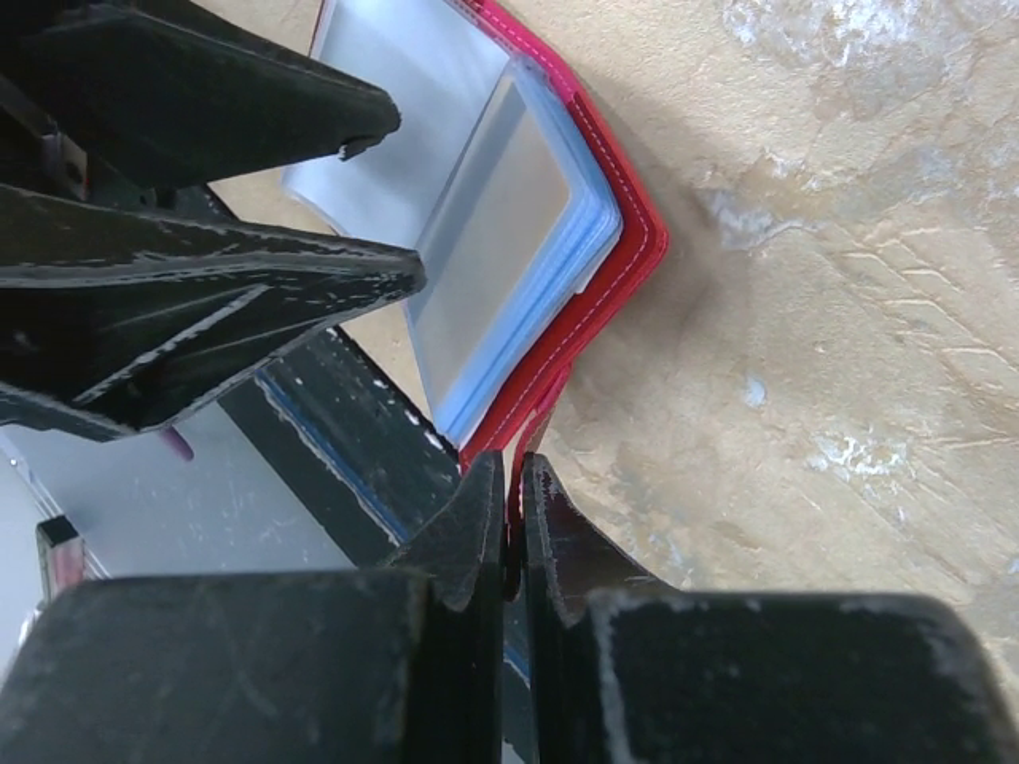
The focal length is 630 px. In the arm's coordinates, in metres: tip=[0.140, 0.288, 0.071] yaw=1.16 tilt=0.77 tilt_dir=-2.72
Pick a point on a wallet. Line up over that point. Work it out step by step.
Wallet: pixel (465, 67)
Spot straight below the gripper: (632, 388)
Gap right in the picture: about -0.052 m
Gap up in the picture: about 0.091 m
Picture right, in the arm's axes = (cos(yaw), sin(yaw)) = (cos(1.16), sin(1.16)) = (0.399, 0.917)
Picture up, in the arm's axes = (-sin(yaw), cos(yaw)) = (-0.917, 0.399)
Move = gap right * picture right + gap up * picture up = -0.052 * (0.399, 0.917) + 0.091 * (-0.917, 0.399) = (-0.104, -0.011) m
New position = tip + move = (0.140, 0.288) + (-0.104, -0.011) = (0.036, 0.277) m
Distance to move = sqrt((-0.104)^2 + (-0.011)^2) = 0.105 m
Lined up before moving (within 0.02 m)? 0.105 >= 0.02, so no
